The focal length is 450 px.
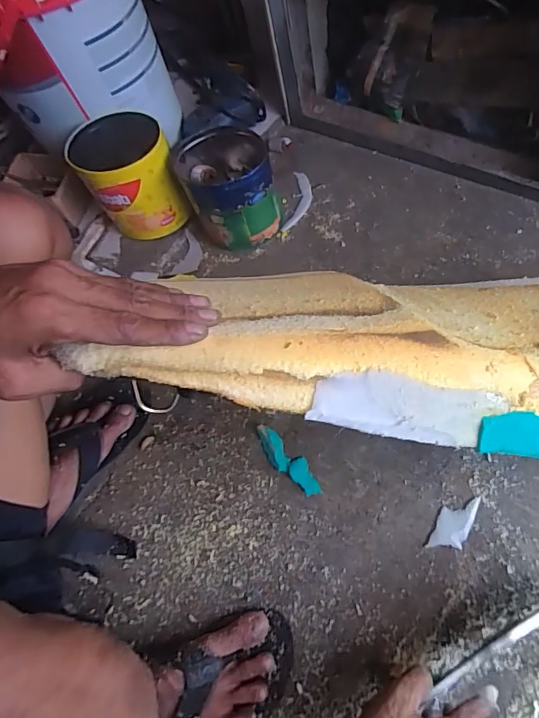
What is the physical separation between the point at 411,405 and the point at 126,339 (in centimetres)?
20.1

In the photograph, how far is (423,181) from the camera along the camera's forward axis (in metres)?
0.820

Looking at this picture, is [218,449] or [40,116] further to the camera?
[40,116]

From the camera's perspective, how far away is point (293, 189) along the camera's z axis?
87.8 cm

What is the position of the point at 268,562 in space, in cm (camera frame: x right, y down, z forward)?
(0.8, 25.3, 60.3)

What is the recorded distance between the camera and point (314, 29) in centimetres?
81.7

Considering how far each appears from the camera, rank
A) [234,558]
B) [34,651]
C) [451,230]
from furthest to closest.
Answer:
1. [451,230]
2. [234,558]
3. [34,651]

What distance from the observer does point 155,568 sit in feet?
2.076

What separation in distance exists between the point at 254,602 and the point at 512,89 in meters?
0.922

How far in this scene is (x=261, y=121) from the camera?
934 mm

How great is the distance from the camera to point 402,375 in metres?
0.327

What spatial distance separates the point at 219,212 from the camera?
748mm

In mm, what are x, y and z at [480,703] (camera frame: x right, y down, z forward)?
(204, 326, 421)

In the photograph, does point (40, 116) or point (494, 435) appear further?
point (40, 116)

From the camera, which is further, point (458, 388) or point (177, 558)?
point (177, 558)

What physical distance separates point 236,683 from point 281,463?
0.793 feet

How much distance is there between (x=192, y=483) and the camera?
66.9 centimetres

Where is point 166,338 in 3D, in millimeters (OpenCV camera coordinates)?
(-62, -16, 313)

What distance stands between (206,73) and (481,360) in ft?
3.119

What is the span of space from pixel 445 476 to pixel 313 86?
81.5 centimetres

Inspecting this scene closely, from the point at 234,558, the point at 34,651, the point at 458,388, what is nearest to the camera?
the point at 34,651

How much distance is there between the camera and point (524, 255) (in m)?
0.712

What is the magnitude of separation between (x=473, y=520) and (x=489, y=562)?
5.1cm
